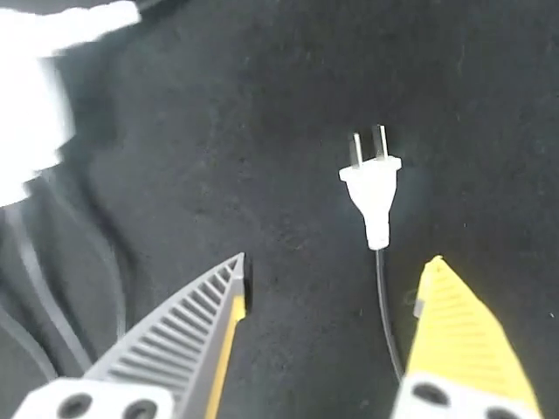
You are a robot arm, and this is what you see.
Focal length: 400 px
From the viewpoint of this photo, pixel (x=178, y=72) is 6 in away.
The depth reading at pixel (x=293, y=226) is 7 in.
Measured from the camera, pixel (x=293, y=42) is 6 in away.
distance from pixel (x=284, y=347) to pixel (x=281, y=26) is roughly 6 in
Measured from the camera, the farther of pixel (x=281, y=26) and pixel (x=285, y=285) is pixel (x=285, y=285).
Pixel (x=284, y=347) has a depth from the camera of 8 in.
